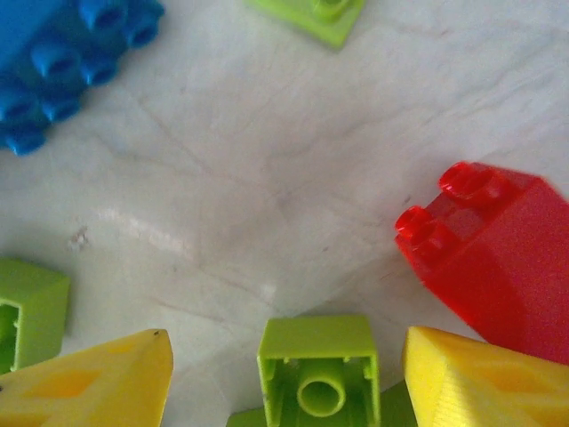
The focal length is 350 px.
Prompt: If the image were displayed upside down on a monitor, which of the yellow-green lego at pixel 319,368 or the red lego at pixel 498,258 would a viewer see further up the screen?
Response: the yellow-green lego

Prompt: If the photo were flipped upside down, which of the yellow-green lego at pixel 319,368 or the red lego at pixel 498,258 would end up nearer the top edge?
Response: the yellow-green lego

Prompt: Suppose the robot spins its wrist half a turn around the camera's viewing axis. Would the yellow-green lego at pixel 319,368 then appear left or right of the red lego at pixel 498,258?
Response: right

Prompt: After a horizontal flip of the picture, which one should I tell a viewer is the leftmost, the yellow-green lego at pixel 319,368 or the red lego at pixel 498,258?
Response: the red lego

